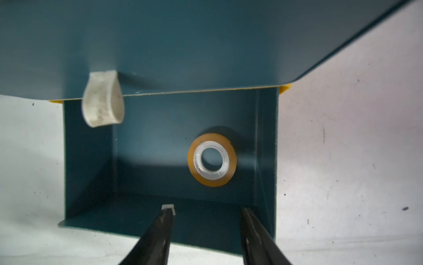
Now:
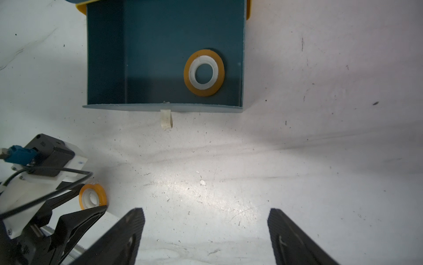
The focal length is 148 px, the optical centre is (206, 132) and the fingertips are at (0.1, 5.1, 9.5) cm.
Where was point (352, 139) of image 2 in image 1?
[382, 246]
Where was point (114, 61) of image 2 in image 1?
[99, 144]
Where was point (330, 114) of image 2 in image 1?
[357, 216]
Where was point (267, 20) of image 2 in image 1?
[283, 104]
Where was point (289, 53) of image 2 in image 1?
[309, 144]
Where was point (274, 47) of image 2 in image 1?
[293, 135]
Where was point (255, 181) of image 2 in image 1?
out of view
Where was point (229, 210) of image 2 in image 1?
out of view
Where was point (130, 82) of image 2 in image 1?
[120, 161]
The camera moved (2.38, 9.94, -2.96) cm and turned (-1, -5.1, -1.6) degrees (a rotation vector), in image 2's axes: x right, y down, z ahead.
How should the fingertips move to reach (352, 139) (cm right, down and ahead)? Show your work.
Match in image 1: (382, 246)
Lens distortion: small
Corrected for the turn = (382, 246) rotated by (1, 5.1, 1.6) degrees = (411, 261)
Parallax in y = 261 - 139 = 122 px
Pixels from centre = 261 - 132 = 129 px
Depth = (focal length * move down - pixels from centre * move ahead) / parallax = (148 * 9.94 - 129 * (-2.96)) / 122 = (1471.12 - (-381.84)) / 122 = 1852.96 / 122 = 15.2 cm
Right of the camera = (x - centre x) * depth / focal length = (352 - 206) * 15.2 / 148 = 15.0 cm
Down from the camera = (y - centre y) * depth / focal length = (139 - 132) * 15.2 / 148 = 0.7 cm
Offset = (right, down, depth) - fingertips = (15.0, 0.7, 15.2) - (0.1, 5.1, 9.5) = (14.9, -4.4, 5.7) cm
Between the fingers? no
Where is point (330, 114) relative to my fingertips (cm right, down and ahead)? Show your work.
Match in image 1: (357, 216)
Lens distortion: small
Corrected for the turn = (357, 216) rotated by (1, 5.1, 1.6) degrees = (382, 226)
Parallax in y = 226 - 114 = 112 px
Pixels from centre = 226 - 132 = 94 px
Depth = (focal length * move down - pixels from centre * move ahead) / parallax = (148 * 9.94 - 94 * (-2.96)) / 112 = (1471.12 - (-278.24)) / 112 = 1749.36 / 112 = 15.6 cm
Right of the camera ~ 13.1 cm
Down from the camera ~ -1.7 cm
Offset = (right, down, depth) - fingertips = (13.1, -1.7, 15.6) - (0.1, 5.1, 9.5) = (13.0, -6.8, 6.1) cm
Between the fingers? no
